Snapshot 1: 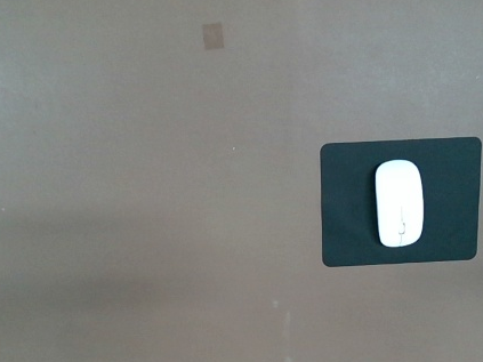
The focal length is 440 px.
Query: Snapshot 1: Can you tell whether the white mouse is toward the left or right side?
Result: right
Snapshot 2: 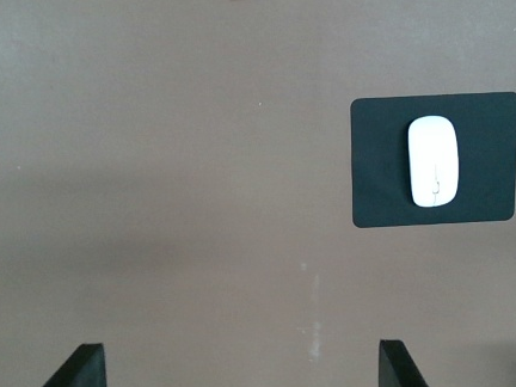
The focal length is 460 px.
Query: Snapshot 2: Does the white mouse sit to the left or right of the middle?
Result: right
